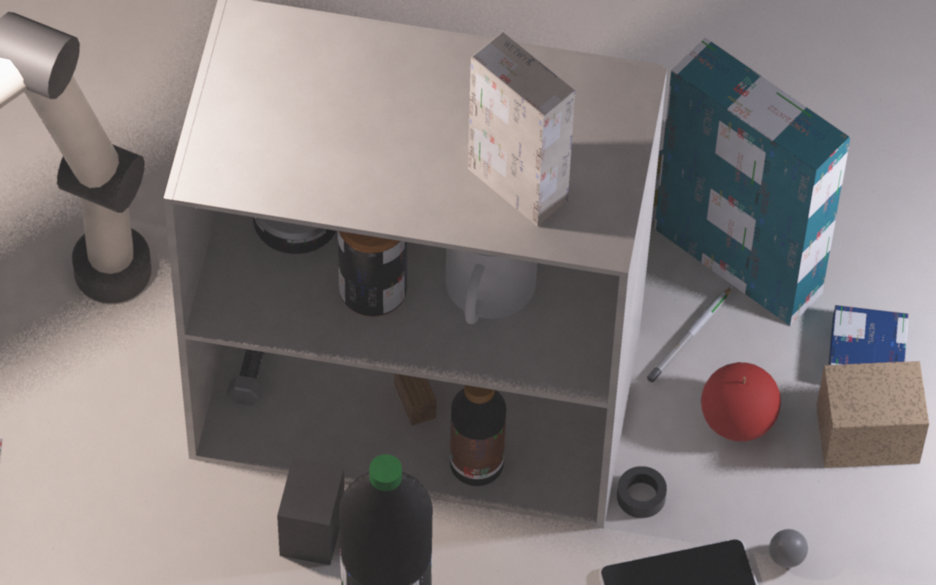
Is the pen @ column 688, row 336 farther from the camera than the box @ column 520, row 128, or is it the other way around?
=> pen
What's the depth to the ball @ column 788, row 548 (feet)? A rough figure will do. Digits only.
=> 12
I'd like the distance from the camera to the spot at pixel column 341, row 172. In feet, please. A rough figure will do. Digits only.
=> 11
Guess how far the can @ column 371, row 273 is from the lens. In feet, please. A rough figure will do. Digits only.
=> 12
